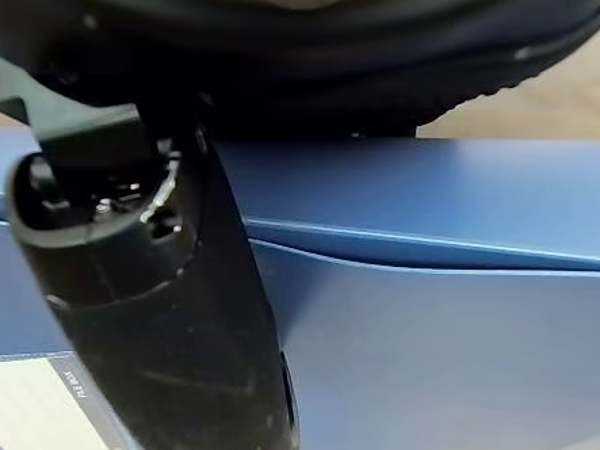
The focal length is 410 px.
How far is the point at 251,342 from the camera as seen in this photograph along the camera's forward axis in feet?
0.24

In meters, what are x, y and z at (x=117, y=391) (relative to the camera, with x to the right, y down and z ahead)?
(-0.033, 0.030, 0.070)

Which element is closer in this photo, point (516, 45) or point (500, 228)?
point (516, 45)

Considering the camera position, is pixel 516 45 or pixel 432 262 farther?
pixel 432 262

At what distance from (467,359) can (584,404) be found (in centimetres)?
5.0

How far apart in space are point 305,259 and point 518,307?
0.167 ft

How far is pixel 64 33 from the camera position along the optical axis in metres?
0.05

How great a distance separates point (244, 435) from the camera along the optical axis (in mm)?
83

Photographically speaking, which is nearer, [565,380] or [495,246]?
[495,246]

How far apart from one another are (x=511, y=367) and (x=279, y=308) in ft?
0.22

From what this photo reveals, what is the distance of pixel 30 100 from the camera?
58 mm

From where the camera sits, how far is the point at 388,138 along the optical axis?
0.356 ft

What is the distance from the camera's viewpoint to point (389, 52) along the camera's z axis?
0.06 metres

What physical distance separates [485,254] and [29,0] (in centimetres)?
8.6

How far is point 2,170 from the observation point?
3.14 inches

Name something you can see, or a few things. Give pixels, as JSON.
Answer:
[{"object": "white label", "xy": [25, 419]}, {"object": "blue folder", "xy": [457, 357]}]

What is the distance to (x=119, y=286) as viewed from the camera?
0.06 metres

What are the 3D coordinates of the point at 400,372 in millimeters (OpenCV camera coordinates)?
(27, 40, 110)
